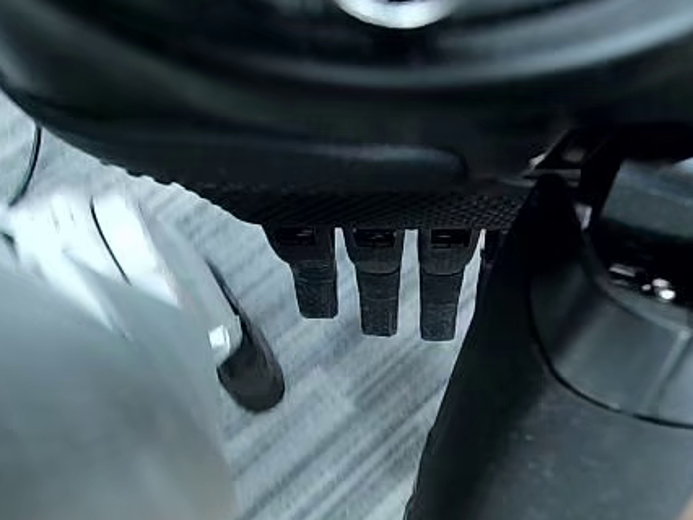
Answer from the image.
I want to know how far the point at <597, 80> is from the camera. I'd estimate 1.8 in.
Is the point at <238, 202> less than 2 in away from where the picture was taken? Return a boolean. false
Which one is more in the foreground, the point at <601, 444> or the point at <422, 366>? That would be the point at <601, 444>.
